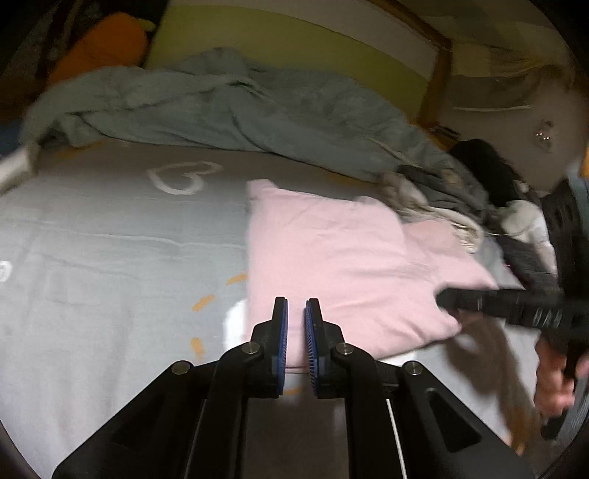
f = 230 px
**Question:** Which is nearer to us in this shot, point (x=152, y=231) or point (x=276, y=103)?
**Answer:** point (x=152, y=231)

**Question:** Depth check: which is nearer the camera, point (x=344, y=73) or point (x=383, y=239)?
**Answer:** point (x=383, y=239)

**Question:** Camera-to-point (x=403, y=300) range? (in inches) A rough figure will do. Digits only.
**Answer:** 6

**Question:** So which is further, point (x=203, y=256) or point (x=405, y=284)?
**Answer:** point (x=203, y=256)

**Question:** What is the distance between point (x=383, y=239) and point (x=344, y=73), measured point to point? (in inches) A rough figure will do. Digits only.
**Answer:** 41

